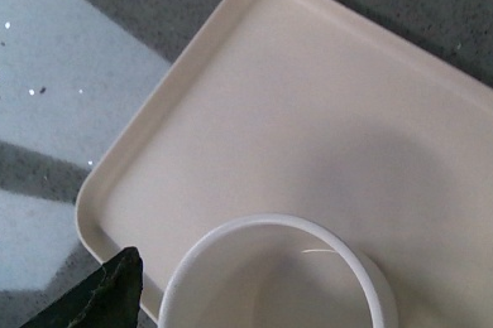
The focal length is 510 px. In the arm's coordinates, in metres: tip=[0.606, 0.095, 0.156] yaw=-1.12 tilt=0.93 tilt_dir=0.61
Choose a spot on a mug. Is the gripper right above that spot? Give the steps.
Mug: at (277, 319)
Spot straight below the gripper: (380, 308)
Gap right in the picture ≈ -0.062 m
Gap up in the picture ≈ 0.001 m
Picture right, in the arm's axes = (cos(yaw), sin(yaw)) = (cos(-1.12), sin(-1.12)) = (0.436, -0.900)
Picture up, in the arm's axes = (-sin(yaw), cos(yaw)) = (0.900, 0.436)
Move = gap right × picture right + gap up × picture up = -0.062 × (0.436, -0.900) + 0.001 × (0.900, 0.436) = (-0.026, 0.056) m
New position = tip + move = (0.606, 0.095) + (-0.026, 0.056) = (0.580, 0.151) m
Length of the move = √((-0.026)² + 0.056²) = 0.062 m
Lined up (within 0.02 m)? 0.062 ≥ 0.02, so no
